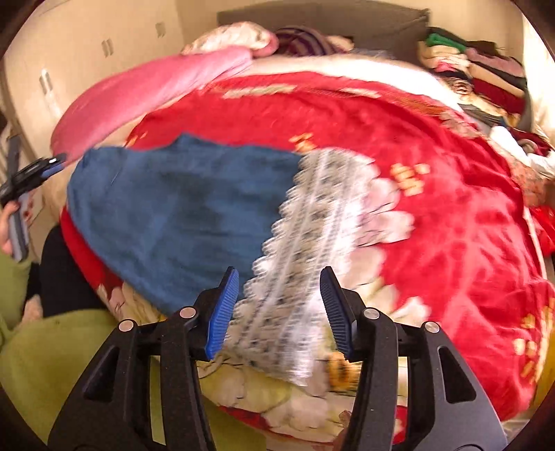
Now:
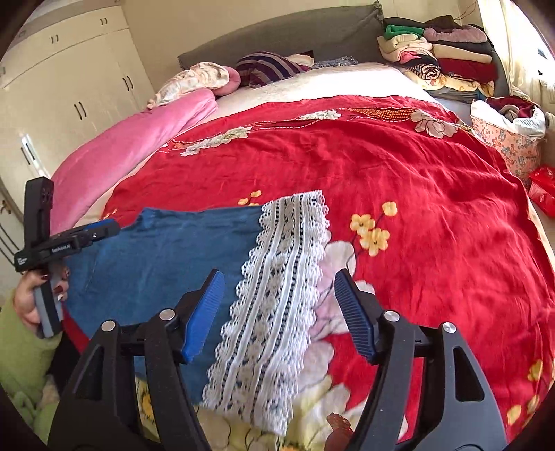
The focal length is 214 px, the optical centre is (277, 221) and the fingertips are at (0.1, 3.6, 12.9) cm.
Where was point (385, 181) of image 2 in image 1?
[418, 150]
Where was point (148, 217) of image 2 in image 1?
[183, 142]
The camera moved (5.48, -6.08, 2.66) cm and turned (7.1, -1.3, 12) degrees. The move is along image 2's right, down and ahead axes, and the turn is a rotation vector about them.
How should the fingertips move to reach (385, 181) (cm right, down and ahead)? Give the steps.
Same point in image 1: (418, 150)
Lens distortion: too large to triangulate
Estimated depth ~ 21.8 cm
Right of the camera ~ 12.3 cm
Down from the camera ~ -4.5 cm
From the fingertips = (right, down, depth) - fingertips = (12.3, -4.5, 21.8) - (0.1, 3.6, 12.9) = (12.2, -8.1, 8.9) cm
Between the fingers? no
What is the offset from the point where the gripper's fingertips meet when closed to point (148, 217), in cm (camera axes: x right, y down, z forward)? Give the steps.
Same point in image 1: (183, 142)
Lens distortion: too large to triangulate
Estimated depth ~ 29.6 cm
Right of the camera ~ -20.5 cm
Down from the camera ~ -0.5 cm
From the fingertips = (right, down, depth) - fingertips = (-20.5, -0.5, 29.6) - (0.1, 3.6, 12.9) = (-20.6, -4.1, 16.7) cm
Between the fingers? no
